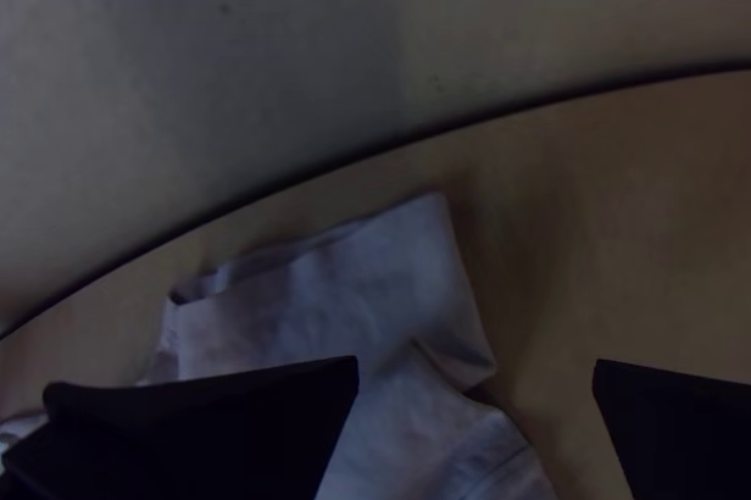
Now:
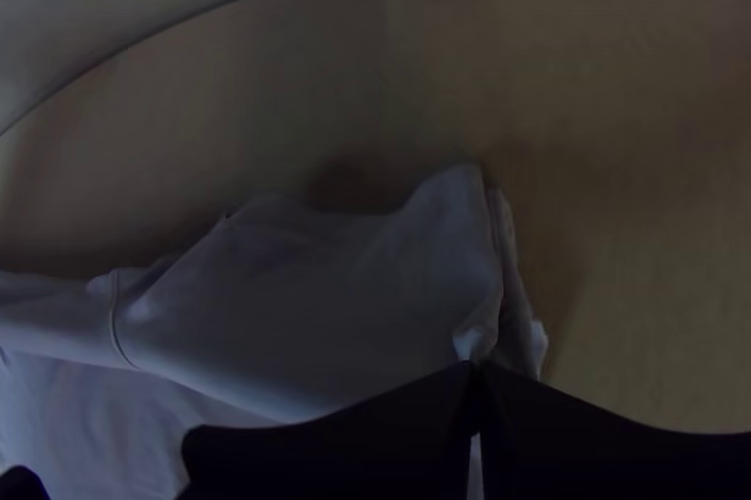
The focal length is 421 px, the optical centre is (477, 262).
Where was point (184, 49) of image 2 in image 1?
[134, 308]
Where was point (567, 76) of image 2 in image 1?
[666, 331]
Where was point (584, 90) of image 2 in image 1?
[691, 348]
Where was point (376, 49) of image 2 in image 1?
[376, 332]
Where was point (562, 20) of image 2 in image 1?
[644, 227]
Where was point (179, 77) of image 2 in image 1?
[138, 351]
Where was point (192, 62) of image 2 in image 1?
[146, 332]
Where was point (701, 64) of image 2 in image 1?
out of view
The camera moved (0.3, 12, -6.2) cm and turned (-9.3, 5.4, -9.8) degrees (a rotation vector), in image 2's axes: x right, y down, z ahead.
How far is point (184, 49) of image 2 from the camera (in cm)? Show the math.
Match in image 1: (134, 308)
Lens distortion: too large to triangulate
Depth ≈ 22.2 cm
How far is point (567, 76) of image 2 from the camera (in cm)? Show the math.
Match in image 1: (666, 331)
Lens distortion: too large to triangulate
Depth ≈ 22.1 cm
